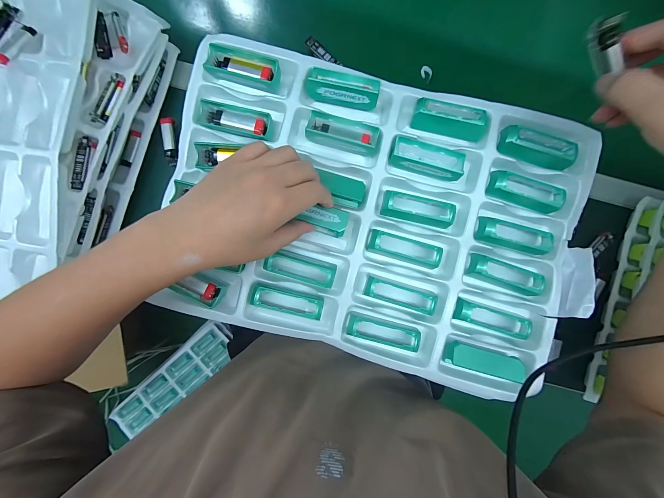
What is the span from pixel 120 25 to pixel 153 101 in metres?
0.096

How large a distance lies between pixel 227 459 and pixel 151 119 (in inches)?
17.63

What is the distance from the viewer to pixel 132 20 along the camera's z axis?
1.240 ft

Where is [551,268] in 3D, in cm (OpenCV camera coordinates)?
(24.5, 2.1, 31.2)

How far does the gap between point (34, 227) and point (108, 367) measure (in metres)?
0.579

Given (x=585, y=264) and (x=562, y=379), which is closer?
(x=585, y=264)

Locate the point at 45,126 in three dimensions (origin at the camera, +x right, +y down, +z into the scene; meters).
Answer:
(-0.347, -0.148, 0.338)

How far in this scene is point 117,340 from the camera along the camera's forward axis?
76.7 cm

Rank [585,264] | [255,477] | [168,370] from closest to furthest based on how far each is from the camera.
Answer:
1. [255,477]
2. [585,264]
3. [168,370]

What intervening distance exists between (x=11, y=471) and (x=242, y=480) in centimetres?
14.8

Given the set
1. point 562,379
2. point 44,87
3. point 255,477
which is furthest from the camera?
point 562,379

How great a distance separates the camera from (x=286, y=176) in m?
0.238

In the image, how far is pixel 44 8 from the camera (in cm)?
33.9

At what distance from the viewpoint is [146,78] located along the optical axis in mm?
391

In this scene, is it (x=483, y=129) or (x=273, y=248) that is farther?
(x=483, y=129)

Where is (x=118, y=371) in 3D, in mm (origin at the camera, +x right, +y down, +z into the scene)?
(-603, 347, 788)

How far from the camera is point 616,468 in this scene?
226 millimetres

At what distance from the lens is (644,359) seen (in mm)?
271

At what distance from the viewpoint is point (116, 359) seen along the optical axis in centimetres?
76.9

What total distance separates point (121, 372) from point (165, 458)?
790mm

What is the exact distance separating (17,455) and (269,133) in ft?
1.071

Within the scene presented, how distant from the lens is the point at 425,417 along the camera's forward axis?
0.911 feet

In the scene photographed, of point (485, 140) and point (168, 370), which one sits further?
point (168, 370)
